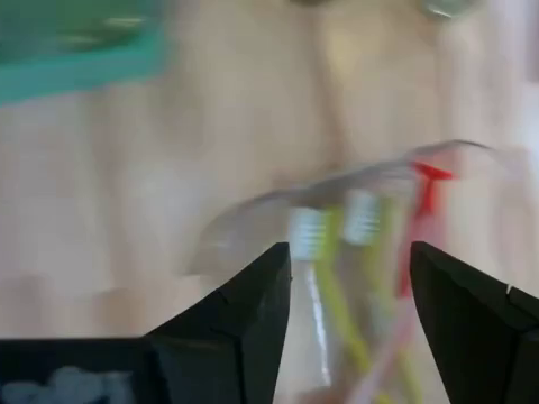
Prompt: How far must the arm move sideways so the gripper is aligned with the red brush seen at (428, 196)? Roughly is fine. Answer in a sentence.
Response: The lateral move that lines the hand up with the red brush seen at (428, 196) is 8cm to the right.

Prompt: If we only count the gripper's forward direction, how far is the red brush seen at (428, 196) from the fingertips? Roughly is fine. Answer in a sentence.
Response: Measured along the approach axis, the fingertips are short of the red brush seen at (428, 196) by 19cm.

